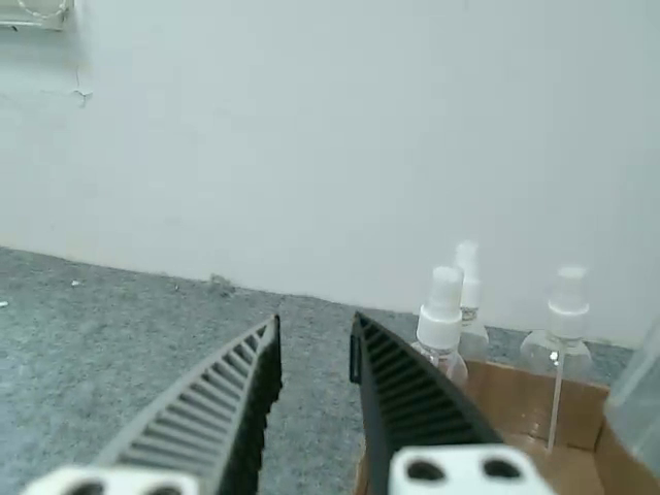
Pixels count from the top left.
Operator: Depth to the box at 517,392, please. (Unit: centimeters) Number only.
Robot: 33
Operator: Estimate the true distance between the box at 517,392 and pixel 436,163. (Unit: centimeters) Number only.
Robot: 22
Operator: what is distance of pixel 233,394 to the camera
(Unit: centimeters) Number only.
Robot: 10
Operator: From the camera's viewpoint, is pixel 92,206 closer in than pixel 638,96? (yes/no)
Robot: No.
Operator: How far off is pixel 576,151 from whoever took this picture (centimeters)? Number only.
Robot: 42
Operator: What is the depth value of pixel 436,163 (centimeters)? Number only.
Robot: 45
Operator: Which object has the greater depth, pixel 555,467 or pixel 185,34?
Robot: pixel 185,34
